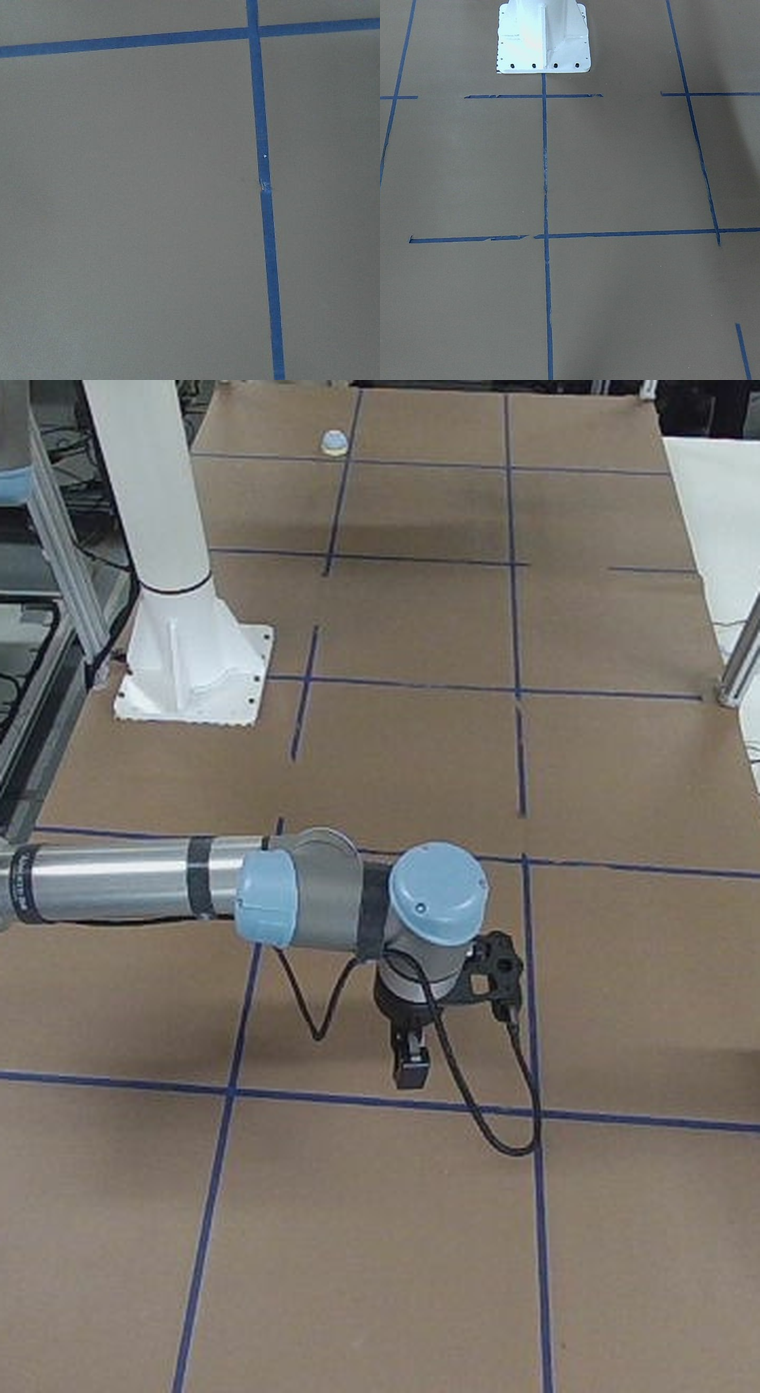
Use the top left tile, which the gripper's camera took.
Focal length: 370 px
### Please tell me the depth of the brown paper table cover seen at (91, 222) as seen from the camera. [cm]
Approximately 32.9 cm.

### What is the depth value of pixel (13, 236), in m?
Approximately 0.328 m.

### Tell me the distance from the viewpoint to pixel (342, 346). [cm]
Approximately 33.3 cm.

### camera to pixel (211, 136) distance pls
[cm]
Approximately 32.8 cm.

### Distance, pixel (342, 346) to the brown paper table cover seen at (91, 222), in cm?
Approximately 25.4 cm.

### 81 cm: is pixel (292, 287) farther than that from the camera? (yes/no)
No.

